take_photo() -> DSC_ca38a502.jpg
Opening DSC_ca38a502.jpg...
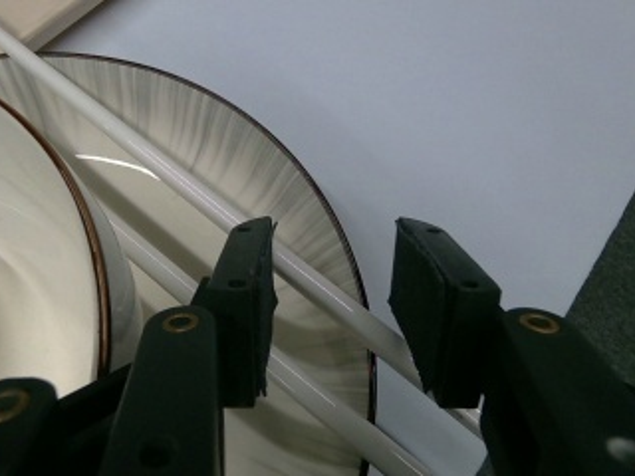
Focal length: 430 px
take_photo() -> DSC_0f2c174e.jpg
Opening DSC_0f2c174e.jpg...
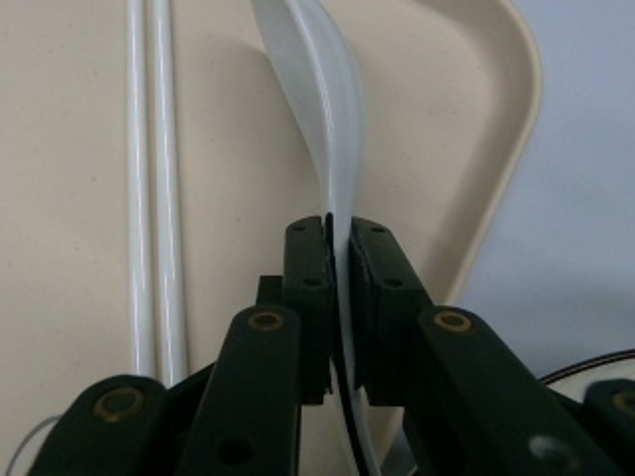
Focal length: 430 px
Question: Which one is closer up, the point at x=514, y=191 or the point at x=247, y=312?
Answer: The point at x=247, y=312 sits closer.

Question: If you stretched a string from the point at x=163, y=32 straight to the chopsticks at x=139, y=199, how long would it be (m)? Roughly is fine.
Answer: Roughly 0.05 m in a straight line.

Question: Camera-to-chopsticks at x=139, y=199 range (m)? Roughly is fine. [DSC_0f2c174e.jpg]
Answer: Somewhere near 0.12 m.

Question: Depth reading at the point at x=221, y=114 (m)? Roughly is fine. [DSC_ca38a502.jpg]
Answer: Looks like 0.13 m.

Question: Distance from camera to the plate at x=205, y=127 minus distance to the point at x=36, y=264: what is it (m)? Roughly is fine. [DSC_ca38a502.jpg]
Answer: 0.02 m farther.

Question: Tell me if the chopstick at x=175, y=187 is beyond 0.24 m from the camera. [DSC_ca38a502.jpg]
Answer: No.

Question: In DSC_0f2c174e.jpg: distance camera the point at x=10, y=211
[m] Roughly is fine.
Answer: That's 0.12 m.

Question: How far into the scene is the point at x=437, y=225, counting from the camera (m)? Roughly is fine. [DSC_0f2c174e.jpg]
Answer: Approximately 0.13 m.

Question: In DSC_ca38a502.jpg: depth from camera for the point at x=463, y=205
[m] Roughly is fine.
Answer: Estimated at 0.17 m.

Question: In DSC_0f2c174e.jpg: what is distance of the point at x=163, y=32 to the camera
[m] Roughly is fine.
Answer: 0.13 m from the camera.

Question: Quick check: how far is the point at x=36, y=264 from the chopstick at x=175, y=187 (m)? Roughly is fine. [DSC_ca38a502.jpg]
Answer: Roughly 0.05 m.

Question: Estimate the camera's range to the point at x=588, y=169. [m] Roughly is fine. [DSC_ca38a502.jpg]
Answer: I'd say 0.18 m.

